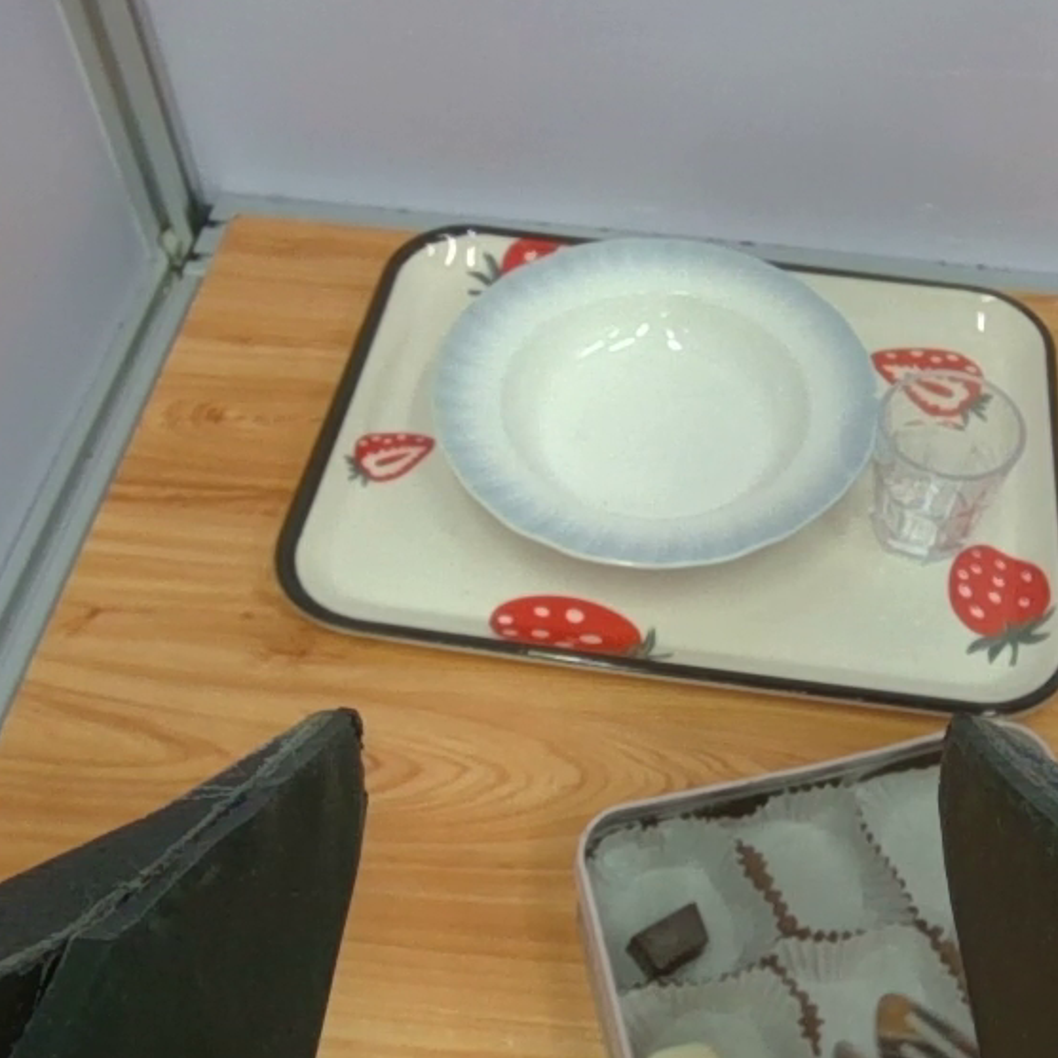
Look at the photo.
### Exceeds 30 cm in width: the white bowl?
No.

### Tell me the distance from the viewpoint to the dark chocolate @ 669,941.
Around 44.7 cm.

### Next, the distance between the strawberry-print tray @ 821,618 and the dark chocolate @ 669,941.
Around 17.2 cm.

